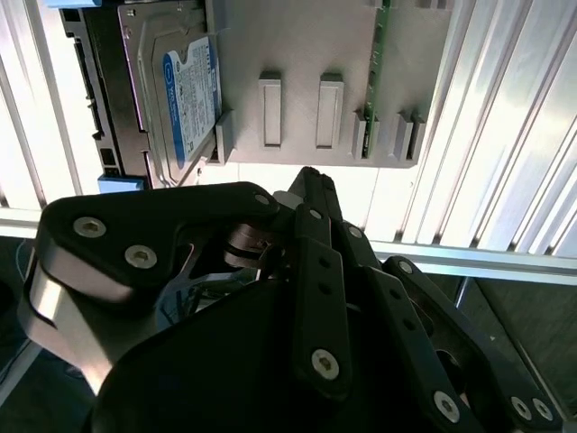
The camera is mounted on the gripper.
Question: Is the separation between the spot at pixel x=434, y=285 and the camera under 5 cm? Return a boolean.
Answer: false

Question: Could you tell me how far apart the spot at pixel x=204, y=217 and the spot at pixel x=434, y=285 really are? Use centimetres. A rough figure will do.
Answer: 8 cm

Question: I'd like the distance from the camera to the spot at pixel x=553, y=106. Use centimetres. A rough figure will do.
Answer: 28 cm

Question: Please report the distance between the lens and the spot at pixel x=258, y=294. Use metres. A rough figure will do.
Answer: 0.09 m

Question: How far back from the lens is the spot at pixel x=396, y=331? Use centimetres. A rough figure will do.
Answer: 8 cm

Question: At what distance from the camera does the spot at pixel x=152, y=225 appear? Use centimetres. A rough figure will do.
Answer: 9 cm

